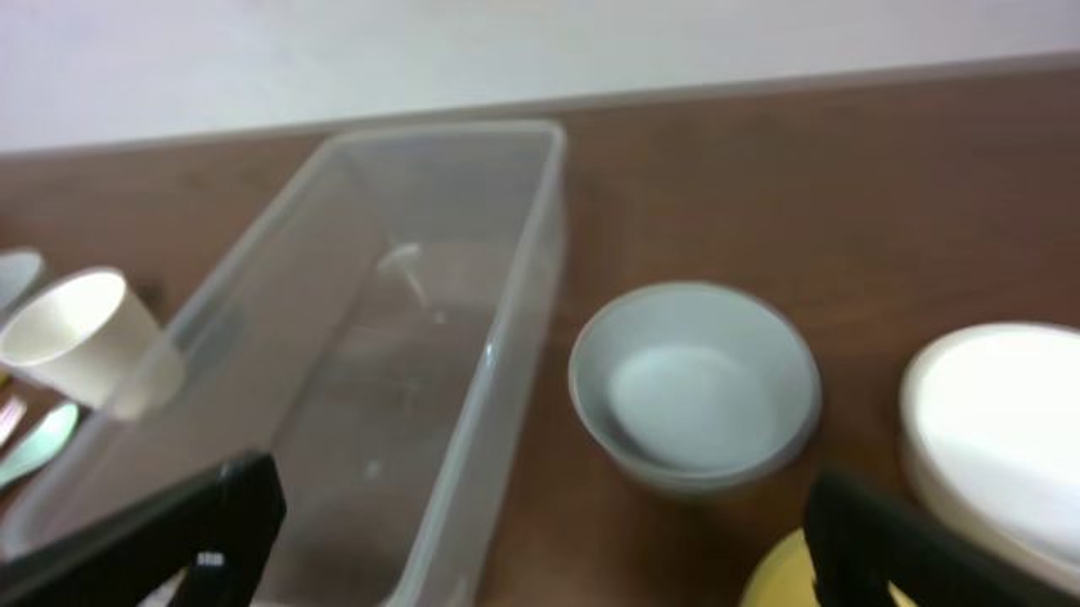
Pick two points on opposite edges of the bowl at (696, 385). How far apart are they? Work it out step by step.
True size ≈ 11.3 cm
Edge pixels: (665, 283), (724, 488)
Size in pixels = √((724 − 665)² + (488 − 283)²) = 213 px
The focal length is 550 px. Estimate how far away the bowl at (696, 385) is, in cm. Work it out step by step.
Distance = focal length × true size / size in pixels = 550 × 11.3 / 213 = 29.2 cm
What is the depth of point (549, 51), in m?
0.55
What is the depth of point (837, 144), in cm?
45.3
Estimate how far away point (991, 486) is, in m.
0.25
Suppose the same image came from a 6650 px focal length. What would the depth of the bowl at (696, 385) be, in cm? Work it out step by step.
Distance = focal length × true size / size in pixels = 6650 × 11.3 / 213 = 352.8 cm
